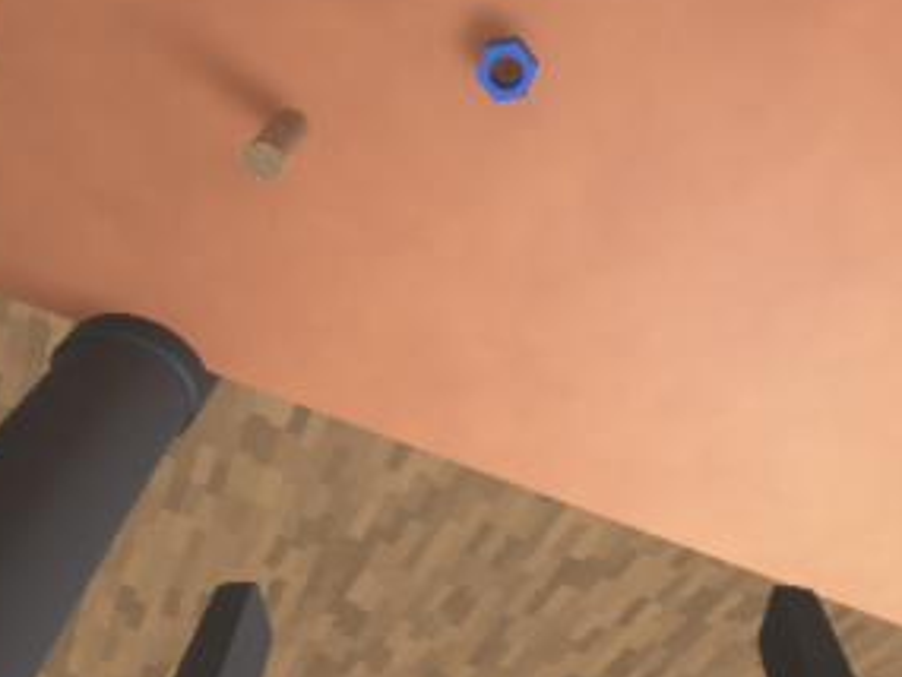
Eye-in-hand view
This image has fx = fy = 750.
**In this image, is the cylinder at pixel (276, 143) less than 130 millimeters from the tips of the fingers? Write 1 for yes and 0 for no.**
0

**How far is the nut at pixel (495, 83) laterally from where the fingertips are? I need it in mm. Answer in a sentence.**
The lateral offset of the nut at pixel (495, 83) from the gripper fingertips is 10 millimeters left.

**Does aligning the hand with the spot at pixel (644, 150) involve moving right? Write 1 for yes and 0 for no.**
1

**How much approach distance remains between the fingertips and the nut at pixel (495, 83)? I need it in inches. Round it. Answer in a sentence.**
Along where the gripper points, the separation between its tips and the nut at pixel (495, 83) is 11 inches.

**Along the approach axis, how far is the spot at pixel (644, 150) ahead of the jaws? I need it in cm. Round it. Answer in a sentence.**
Along the tool axis, the spot at pixel (644, 150) sits beyond the tool tip by 29 centimeters.

